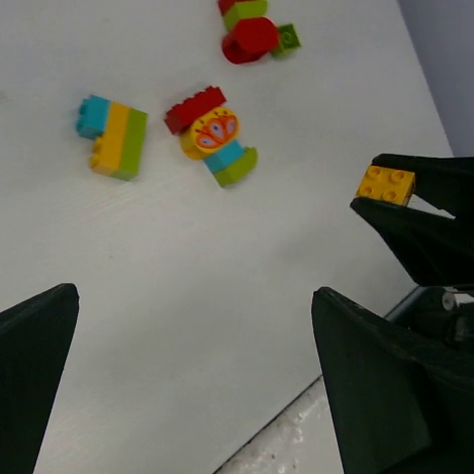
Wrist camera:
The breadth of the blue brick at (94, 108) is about 2.6 cm.
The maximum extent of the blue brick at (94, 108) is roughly 3.9 cm.
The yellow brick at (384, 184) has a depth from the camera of 26.4 cm.
